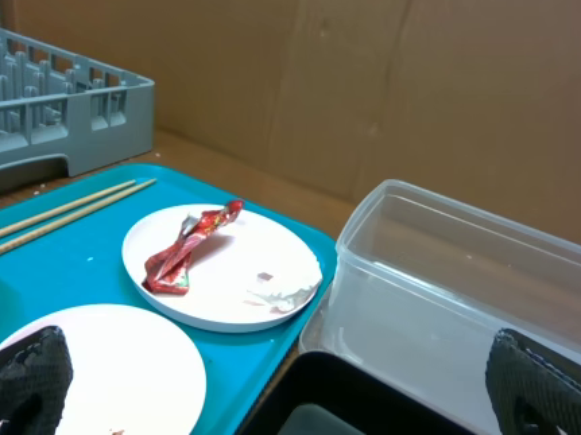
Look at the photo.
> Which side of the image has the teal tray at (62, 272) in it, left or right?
left
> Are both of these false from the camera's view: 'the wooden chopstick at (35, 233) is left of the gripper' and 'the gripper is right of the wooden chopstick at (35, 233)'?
no
